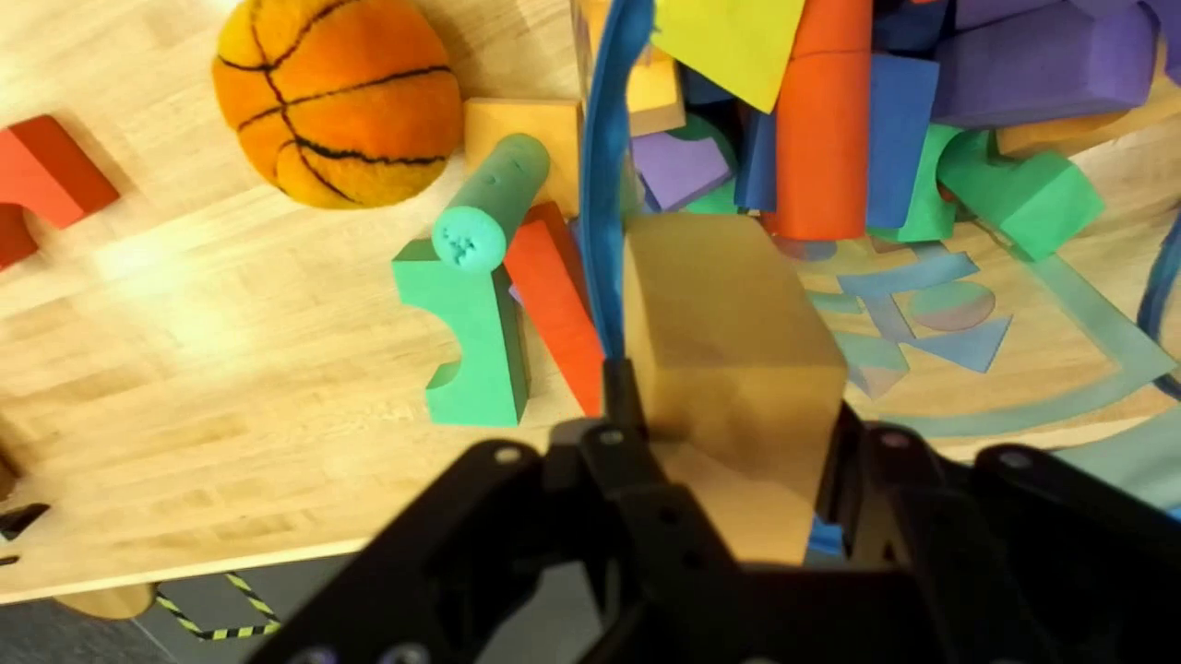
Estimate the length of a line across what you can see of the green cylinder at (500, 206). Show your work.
True size ≈ 3.6 cm
Endpoints: (462, 185), (523, 219)
Apparent size = sqrt((523 - 462)^2 + (219 - 185)^2) = 70 px
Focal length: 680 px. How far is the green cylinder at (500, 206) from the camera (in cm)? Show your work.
Distance = focal length * true size / apparent size = 680 * 3.6 / 70 = 35.0 cm
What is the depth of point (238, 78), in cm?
36.6
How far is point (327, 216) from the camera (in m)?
0.519
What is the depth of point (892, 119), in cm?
30.3
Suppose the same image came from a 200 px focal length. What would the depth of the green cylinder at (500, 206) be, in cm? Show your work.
Distance = focal length * true size / apparent size = 200 * 3.6 / 70 = 10.3 cm
